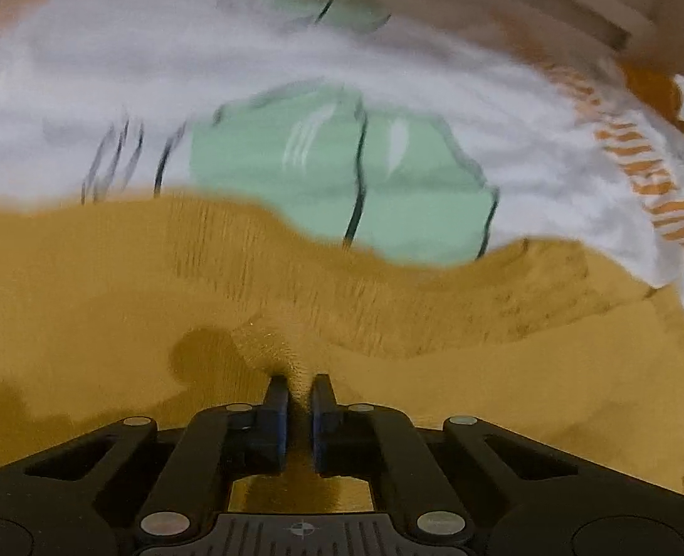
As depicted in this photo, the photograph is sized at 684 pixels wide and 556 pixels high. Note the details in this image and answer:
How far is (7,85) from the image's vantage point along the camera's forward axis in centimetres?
27.9

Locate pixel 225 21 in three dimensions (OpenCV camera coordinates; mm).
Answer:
(-132, -304, 482)

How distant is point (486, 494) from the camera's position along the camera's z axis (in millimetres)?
73

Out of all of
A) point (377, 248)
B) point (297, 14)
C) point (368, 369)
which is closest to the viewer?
point (368, 369)

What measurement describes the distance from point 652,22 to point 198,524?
4.594ft

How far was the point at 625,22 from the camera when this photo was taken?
906 millimetres

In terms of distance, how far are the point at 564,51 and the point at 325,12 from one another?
1.845ft

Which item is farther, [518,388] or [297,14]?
[297,14]

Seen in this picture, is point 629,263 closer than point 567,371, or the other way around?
point 567,371

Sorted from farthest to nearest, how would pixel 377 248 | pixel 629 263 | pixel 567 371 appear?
1. pixel 629 263
2. pixel 377 248
3. pixel 567 371

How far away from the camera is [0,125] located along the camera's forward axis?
0.820 feet

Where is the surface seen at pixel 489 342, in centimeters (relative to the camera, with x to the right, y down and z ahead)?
(7.4, 3.2, 22.5)

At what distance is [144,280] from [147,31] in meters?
0.367

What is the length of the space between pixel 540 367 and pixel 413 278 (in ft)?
0.273

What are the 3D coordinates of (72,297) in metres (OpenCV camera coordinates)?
(-0.115, 0.008, 0.176)

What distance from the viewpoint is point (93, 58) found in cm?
34.1

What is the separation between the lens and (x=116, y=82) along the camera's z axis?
312 millimetres

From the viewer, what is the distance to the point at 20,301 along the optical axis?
165mm

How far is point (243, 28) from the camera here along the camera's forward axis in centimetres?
47.3

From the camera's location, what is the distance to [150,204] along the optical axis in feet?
0.770

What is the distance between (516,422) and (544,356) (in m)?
0.051

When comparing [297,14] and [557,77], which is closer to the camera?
[297,14]

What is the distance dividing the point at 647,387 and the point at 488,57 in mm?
587
